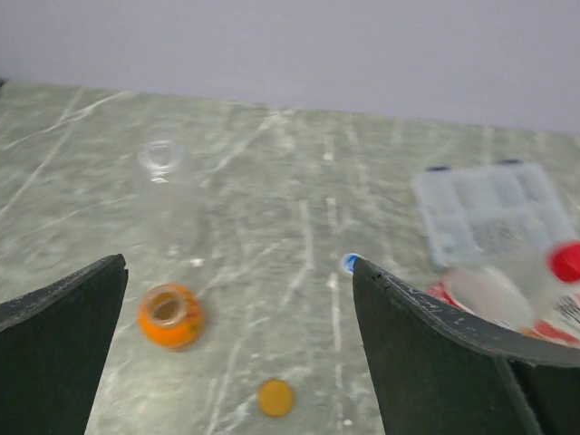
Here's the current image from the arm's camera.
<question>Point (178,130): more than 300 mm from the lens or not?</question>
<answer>Yes</answer>
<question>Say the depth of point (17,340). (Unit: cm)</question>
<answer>The camera is 7.7 cm from point (17,340).</answer>
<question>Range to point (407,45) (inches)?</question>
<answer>Estimated at 21.2 in.</answer>
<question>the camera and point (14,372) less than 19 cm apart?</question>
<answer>Yes</answer>
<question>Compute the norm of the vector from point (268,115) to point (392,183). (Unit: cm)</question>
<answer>~21.7 cm</answer>
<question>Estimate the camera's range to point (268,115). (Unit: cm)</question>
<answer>Roughly 61.7 cm.</answer>
